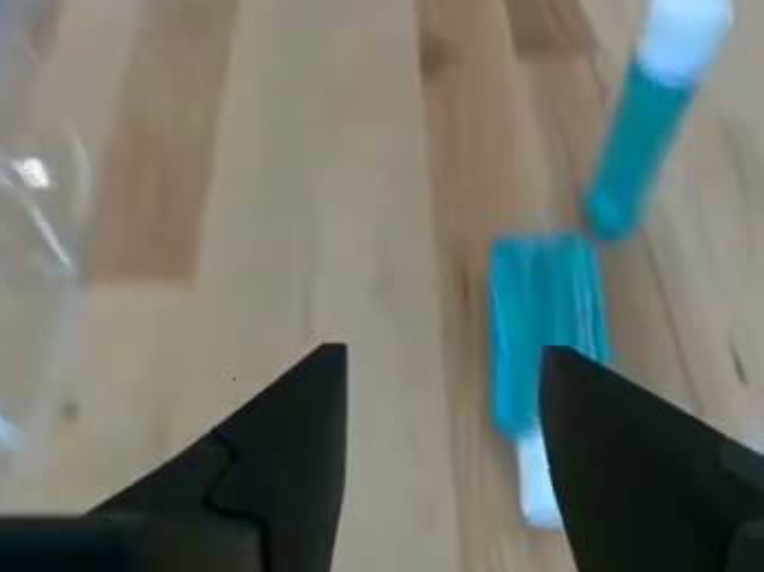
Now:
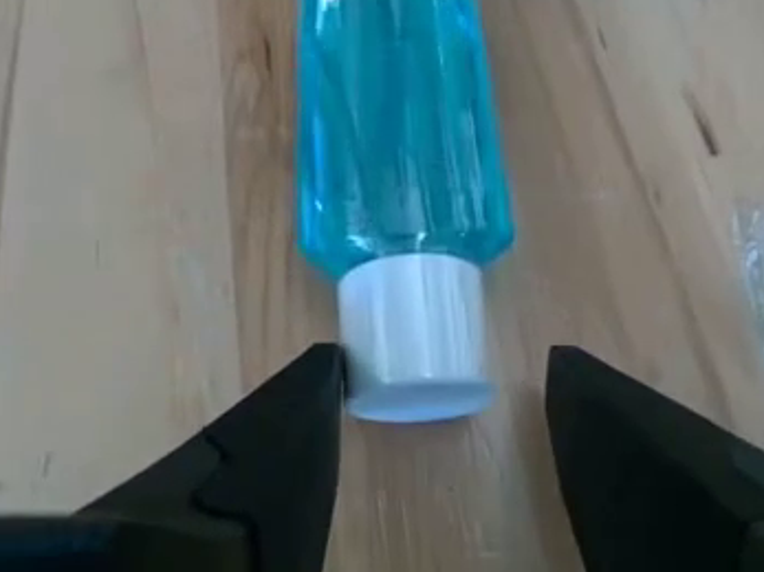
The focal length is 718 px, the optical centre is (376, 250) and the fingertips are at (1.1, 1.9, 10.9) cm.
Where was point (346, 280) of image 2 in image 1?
[521, 442]
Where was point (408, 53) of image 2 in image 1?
[556, 301]
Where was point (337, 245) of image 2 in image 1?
[518, 416]
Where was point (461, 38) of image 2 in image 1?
[591, 299]
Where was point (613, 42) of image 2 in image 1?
[681, 299]
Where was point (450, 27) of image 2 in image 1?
[584, 291]
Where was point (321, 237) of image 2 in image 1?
[507, 410]
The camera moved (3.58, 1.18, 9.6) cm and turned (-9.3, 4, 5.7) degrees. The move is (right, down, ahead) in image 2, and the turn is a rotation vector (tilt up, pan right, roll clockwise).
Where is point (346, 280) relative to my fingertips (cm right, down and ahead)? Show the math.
In image 1: (521, 442)
Lens distortion: small
Corrected for the turn = (521, 442) rotated by (9.3, -4, -5.7) degrees = (478, 308)
Shift in x = 478 - 346 = 132 px
Pixels from centre = 478 - 376 = 102 px
Depth = (focal length * move right - pixels from centre * move ahead) / shift = (718 * 3.58 - 102 * 9.6) / 132 = (2570.44 - 979.2) / 132 = 1591.24 / 132 = 12.1 cm
Right of the camera = (x - centre x) * depth / focal length = (346 - 376) * 12.1 / 718 = -0.5 cm
Down from the camera = (y - centre y) * depth / focal length = (280 - 250) * 12.1 / 718 = 0.5 cm
Offset = (right, down, depth) - fingertips = (-0.5, 0.5, 12.1) - (1.1, 1.9, 10.9) = (-1.6, -1.4, 1.2) cm
Between the fingers? maybe
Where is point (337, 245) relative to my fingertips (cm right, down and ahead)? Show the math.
In image 1: (518, 416)
Lens distortion: small
Corrected for the turn = (518, 416) rotated by (9.3, -4, -5.7) degrees = (473, 284)
Shift in x = 473 - 337 = 136 px
Pixels from centre = 473 - 376 = 97 px
Depth = (focal length * move right - pixels from centre * move ahead) / shift = (718 * 3.58 - 97 * 9.6) / 136 = (2570.44 - 931.2) / 136 = 1639.24 / 136 = 12.1 cm
Right of the camera = (x - centre x) * depth / focal length = (337 - 376) * 12.1 / 718 = -0.7 cm
Down from the camera = (y - centre y) * depth / focal length = (245 - 250) * 12.1 / 718 = -0.1 cm
Offset = (right, down, depth) - fingertips = (-0.7, -0.1, 12.1) - (1.1, 1.9, 10.9) = (-1.8, -2.0, 1.2) cm
Between the fingers? no
